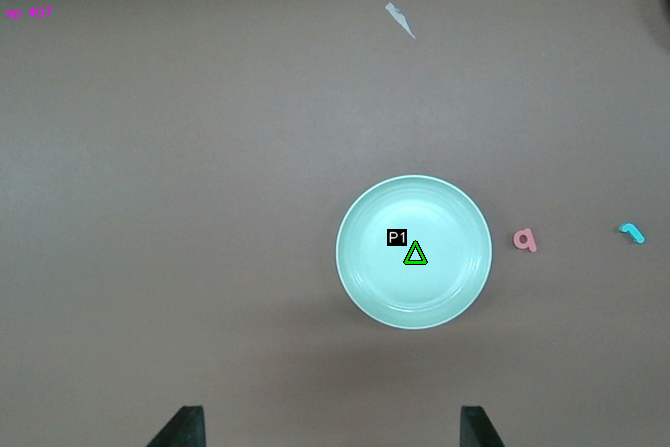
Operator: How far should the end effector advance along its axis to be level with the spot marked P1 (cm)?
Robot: about 40.7 centimeters
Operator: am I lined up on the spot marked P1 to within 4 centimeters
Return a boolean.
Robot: false
